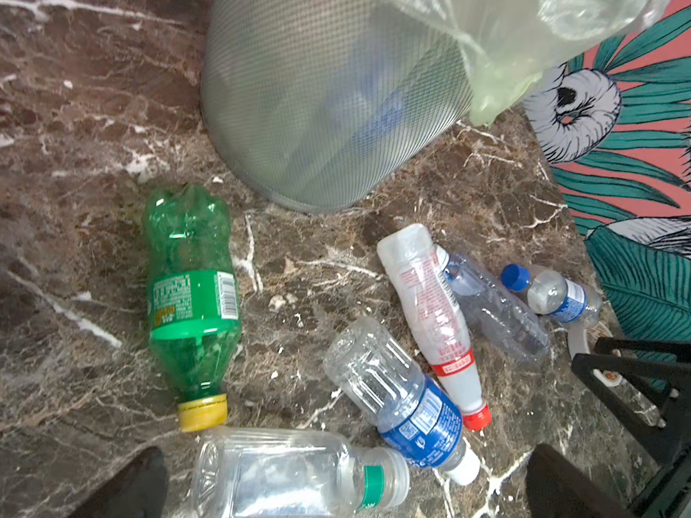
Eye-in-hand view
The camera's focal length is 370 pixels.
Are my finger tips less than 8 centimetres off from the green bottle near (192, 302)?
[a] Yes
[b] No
b

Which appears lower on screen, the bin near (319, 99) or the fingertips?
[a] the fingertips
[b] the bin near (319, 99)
a

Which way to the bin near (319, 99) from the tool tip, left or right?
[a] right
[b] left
b

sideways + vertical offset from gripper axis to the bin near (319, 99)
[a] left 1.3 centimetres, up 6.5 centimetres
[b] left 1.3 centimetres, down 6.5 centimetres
a

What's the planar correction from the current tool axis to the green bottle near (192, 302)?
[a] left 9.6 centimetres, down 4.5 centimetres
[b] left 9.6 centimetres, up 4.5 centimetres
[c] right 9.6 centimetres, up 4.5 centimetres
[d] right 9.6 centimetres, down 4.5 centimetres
a

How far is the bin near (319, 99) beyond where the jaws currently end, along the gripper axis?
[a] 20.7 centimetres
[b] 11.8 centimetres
a

